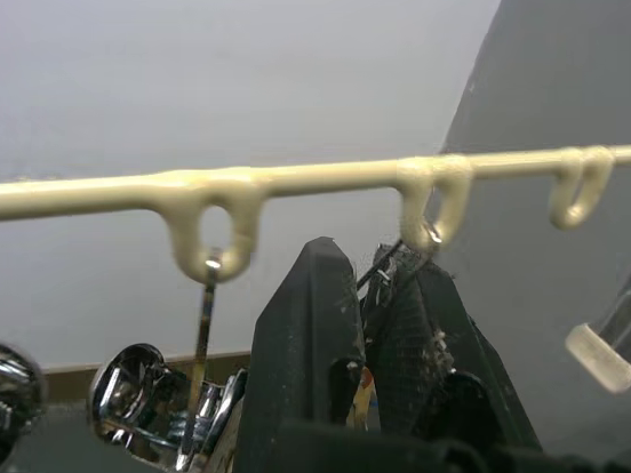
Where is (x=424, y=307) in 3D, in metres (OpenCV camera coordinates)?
(0.018, 0.012, 0.073)

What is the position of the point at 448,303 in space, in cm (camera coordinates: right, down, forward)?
(2.2, 1.1, 7.5)

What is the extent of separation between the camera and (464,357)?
65 millimetres

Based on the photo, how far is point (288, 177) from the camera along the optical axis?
7.6cm

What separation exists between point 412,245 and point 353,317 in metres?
0.026

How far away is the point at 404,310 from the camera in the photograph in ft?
0.255

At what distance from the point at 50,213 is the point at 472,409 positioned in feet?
0.221

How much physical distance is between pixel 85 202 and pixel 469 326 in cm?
6.2

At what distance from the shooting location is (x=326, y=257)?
0.270 ft

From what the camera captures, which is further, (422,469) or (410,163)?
(410,163)

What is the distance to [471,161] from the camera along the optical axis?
0.085 m

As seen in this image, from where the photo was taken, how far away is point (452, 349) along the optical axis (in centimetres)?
6.6

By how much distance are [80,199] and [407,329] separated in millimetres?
55

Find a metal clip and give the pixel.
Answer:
[381, 263]

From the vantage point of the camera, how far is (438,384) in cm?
6.4

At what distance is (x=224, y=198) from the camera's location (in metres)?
0.074
